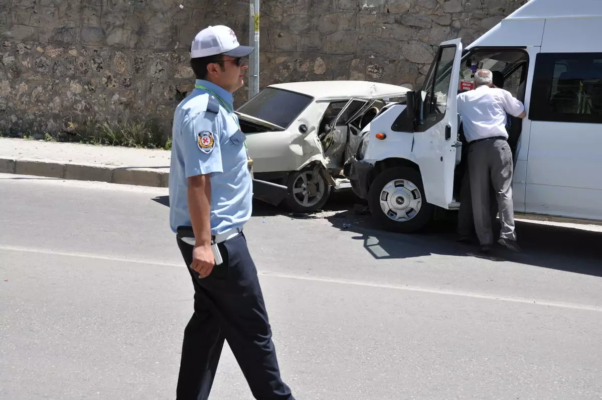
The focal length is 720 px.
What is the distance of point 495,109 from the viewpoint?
7.10m

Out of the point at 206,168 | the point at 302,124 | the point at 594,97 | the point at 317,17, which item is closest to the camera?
the point at 206,168

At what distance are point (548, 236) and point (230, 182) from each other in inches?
245

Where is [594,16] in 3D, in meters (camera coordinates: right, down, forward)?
(2.81, -1.76, 6.94)

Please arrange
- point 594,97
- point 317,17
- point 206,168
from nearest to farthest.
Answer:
point 206,168 < point 594,97 < point 317,17

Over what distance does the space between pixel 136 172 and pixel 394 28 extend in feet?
16.3

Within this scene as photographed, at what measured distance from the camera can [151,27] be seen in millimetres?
13102

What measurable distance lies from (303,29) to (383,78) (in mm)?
1624

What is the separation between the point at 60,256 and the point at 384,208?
3.46m

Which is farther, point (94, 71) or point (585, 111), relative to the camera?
point (94, 71)

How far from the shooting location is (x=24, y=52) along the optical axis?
530 inches

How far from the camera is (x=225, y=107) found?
9.90 ft

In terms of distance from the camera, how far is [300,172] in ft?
28.7

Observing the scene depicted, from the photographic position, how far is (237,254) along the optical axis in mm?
2979

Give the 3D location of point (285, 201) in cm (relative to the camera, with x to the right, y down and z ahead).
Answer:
(-19, 1, 877)

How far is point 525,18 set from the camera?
726cm

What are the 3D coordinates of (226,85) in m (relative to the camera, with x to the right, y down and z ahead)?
(-0.31, -0.48, 3.02)

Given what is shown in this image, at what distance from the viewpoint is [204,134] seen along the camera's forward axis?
283 centimetres

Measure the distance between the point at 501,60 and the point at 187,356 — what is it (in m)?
6.46

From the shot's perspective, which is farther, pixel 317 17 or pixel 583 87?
pixel 317 17

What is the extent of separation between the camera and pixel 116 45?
13.2 metres

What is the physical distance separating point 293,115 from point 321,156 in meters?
0.63
